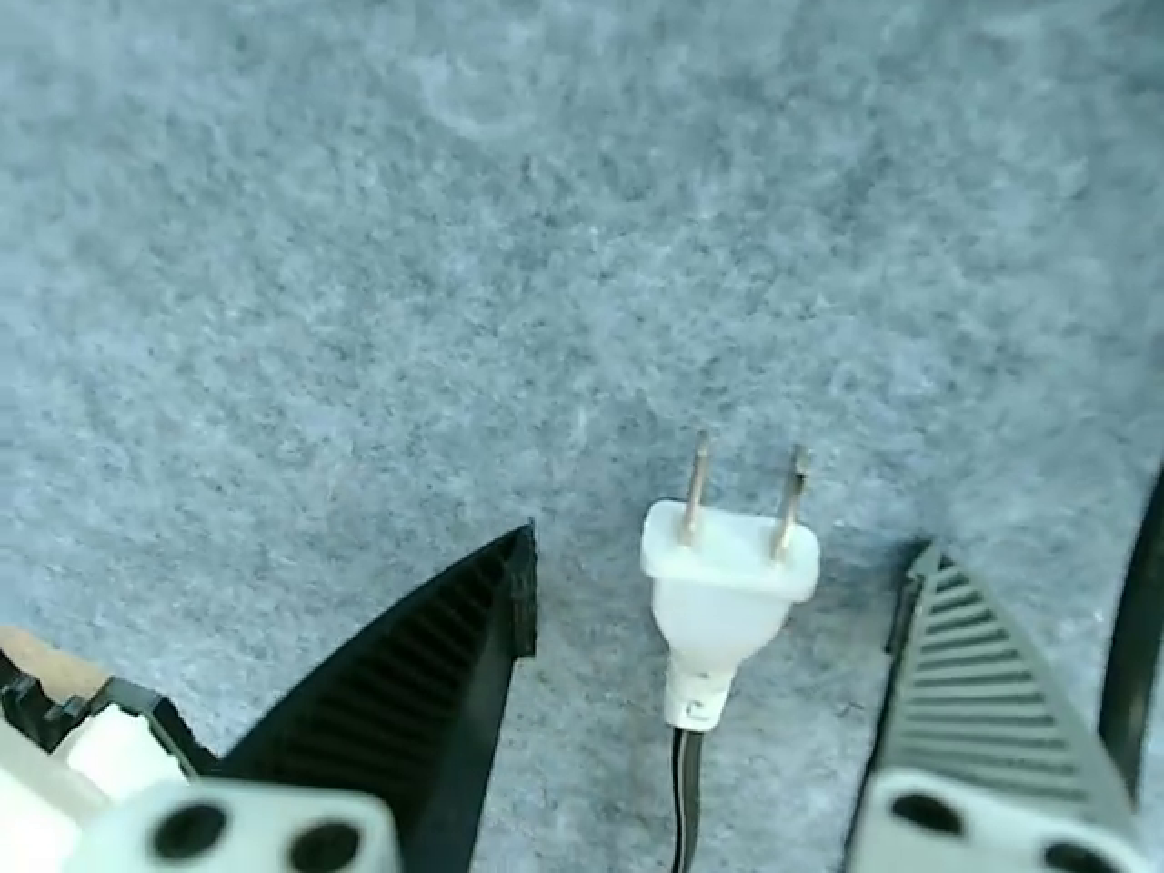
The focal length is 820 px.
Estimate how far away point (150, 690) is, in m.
0.198
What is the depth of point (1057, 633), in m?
0.111
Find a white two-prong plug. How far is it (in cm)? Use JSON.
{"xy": [730, 571], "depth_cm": 11.1}
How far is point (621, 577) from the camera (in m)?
0.130
